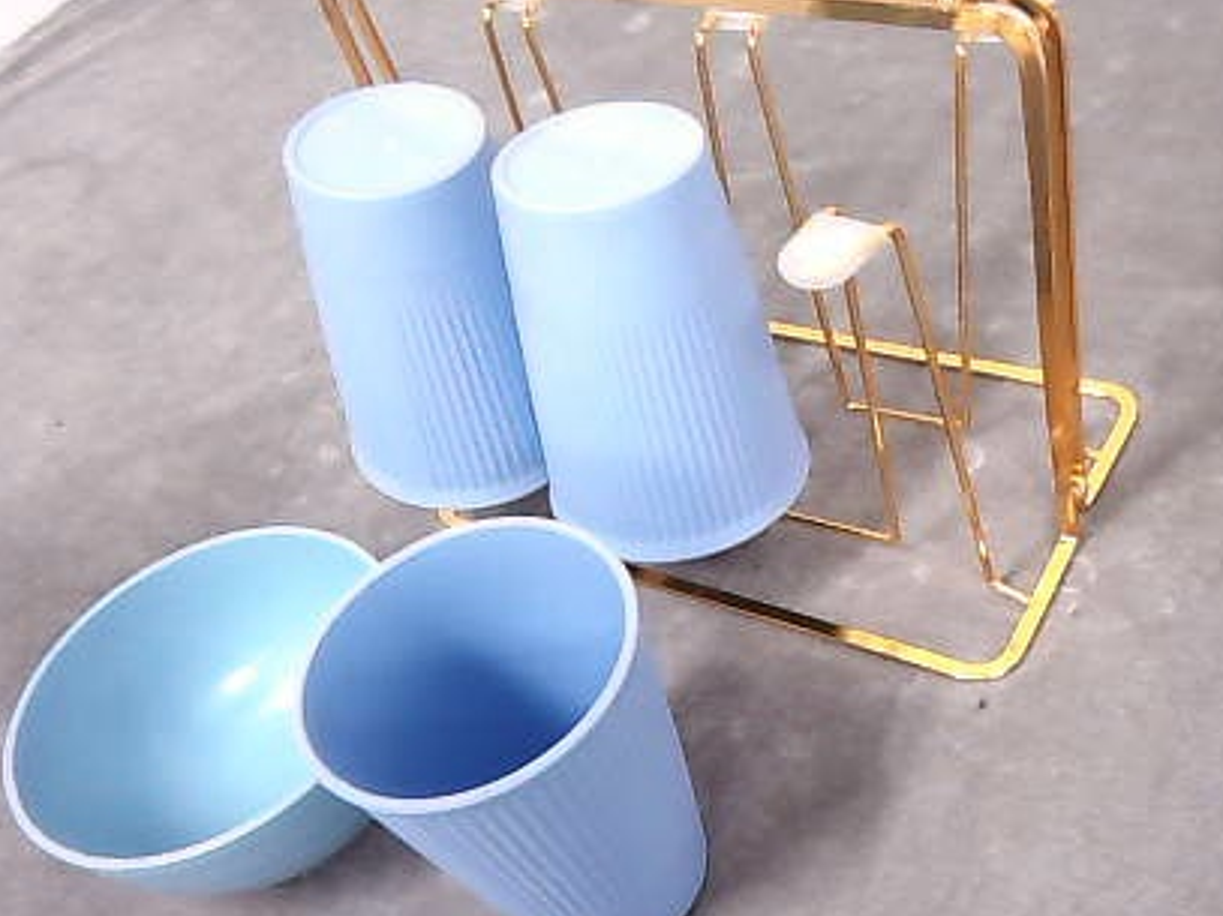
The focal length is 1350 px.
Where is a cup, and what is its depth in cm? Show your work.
Position in the image: (383, 157)
Endpoints: (375, 89), (447, 506)
Size in the image = sqrt((447 - 375)^2 + (506 - 89)^2) = 423 px
Actual size: about 12.4 cm
Depth = focal length * actual size / size in the image = 1350 * 12.4 / 423 = 39.6 cm
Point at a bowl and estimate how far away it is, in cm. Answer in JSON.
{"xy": [157, 773], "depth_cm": 42.7}
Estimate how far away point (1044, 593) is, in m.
0.42
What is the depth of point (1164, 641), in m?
0.40
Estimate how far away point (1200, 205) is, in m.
0.51
